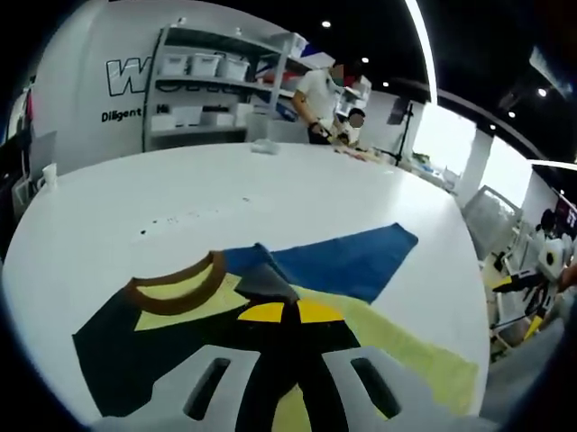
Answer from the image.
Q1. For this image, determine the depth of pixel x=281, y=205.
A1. 42.2 centimetres

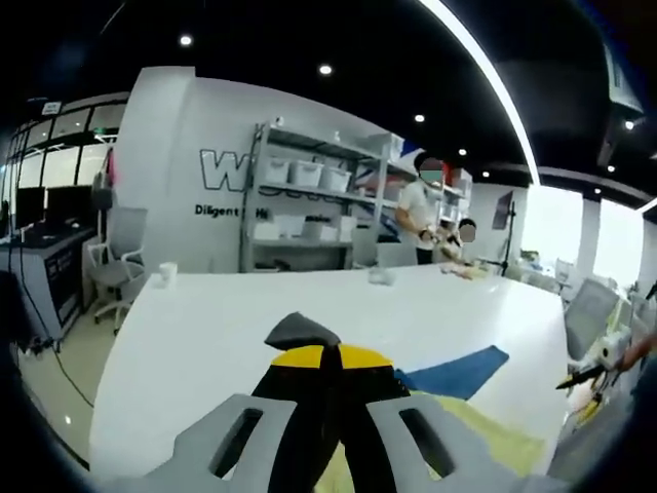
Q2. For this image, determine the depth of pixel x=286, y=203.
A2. 266.9 centimetres

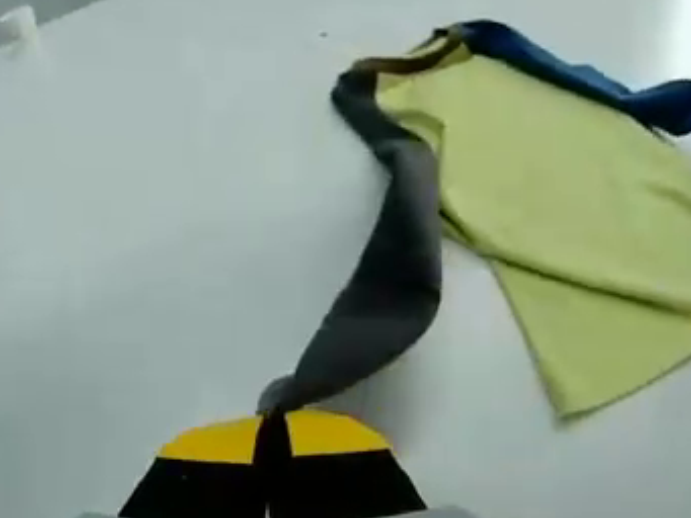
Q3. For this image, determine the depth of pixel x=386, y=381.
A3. 22.5 centimetres

